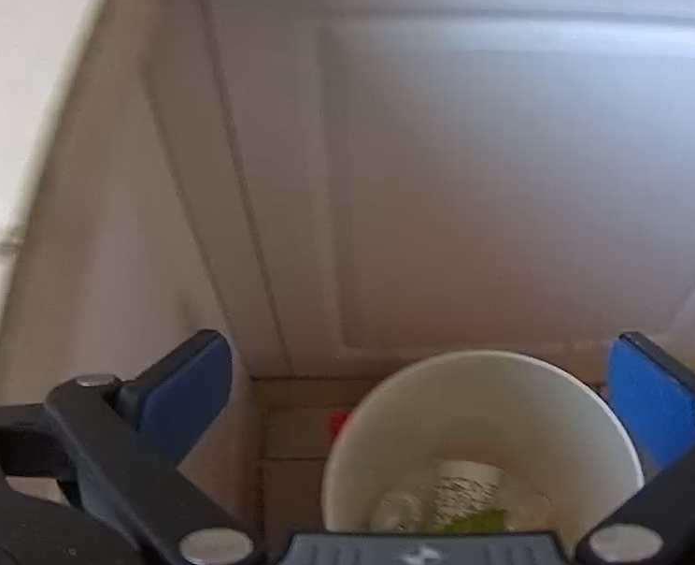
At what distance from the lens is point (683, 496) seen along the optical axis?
0.068 metres

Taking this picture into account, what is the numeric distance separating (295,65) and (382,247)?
249 millimetres

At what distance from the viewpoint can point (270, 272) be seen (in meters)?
0.731

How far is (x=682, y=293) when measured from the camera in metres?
0.795

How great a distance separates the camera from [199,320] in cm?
68.8

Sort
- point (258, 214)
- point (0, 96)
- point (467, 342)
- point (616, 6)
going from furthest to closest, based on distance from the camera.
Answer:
point (467, 342)
point (258, 214)
point (616, 6)
point (0, 96)

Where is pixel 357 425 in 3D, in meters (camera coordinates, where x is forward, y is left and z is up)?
(0.530, -0.006, -0.110)

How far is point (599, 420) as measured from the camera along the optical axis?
21.06 inches

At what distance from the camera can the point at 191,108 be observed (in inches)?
20.51

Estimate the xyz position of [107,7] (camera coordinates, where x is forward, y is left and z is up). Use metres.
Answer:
(0.267, 0.104, 0.112)

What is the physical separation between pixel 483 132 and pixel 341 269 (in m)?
0.243

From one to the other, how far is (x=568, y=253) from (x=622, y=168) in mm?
140

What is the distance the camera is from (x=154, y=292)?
542 millimetres

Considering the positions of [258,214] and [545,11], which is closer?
[545,11]

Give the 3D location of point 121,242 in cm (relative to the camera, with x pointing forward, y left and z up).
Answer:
(46.8, 15.7, 2.4)

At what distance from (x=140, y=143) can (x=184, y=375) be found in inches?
16.32

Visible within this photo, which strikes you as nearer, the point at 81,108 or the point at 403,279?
the point at 81,108

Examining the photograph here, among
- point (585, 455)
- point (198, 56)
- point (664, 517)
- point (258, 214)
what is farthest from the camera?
point (258, 214)

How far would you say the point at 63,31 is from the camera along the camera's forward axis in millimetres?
248

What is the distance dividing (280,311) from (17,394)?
2.008 feet

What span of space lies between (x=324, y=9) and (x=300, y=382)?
631mm

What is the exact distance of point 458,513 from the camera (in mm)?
696

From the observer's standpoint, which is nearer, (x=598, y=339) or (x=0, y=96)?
(x=0, y=96)
